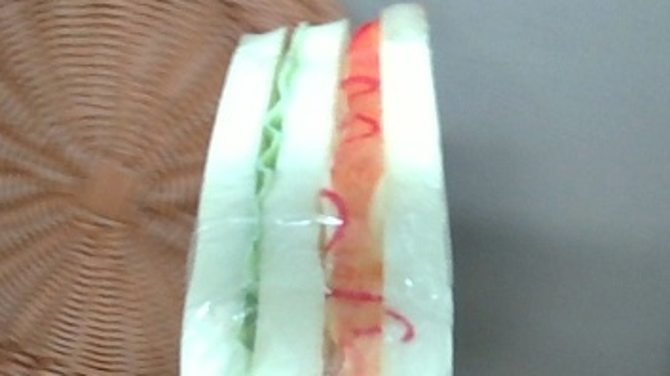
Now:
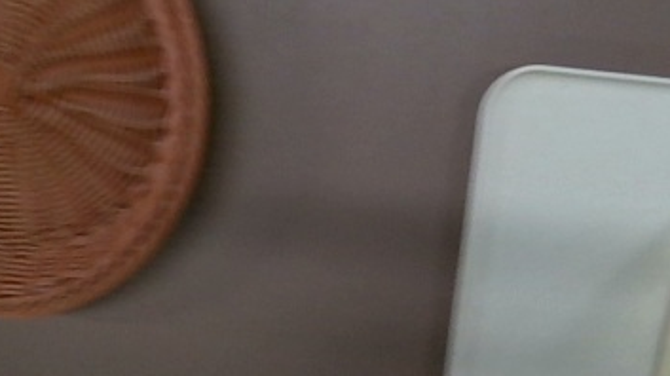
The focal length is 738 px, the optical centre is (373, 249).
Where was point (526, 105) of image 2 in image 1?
out of view
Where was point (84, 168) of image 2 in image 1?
hidden
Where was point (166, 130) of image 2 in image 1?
hidden
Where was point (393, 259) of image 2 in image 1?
out of view
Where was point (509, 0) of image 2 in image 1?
out of view
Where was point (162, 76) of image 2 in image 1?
hidden
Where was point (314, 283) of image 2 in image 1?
out of view
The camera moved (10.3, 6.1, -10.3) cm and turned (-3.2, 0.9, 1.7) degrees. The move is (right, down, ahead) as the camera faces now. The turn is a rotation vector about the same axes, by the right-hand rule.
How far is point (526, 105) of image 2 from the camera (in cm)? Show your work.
In image 1: out of view, so can't triangulate
Estimated depth ≈ 47.0 cm
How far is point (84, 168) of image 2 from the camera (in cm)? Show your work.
In image 1: hidden, so can't triangulate
Estimated depth ≈ 48.6 cm
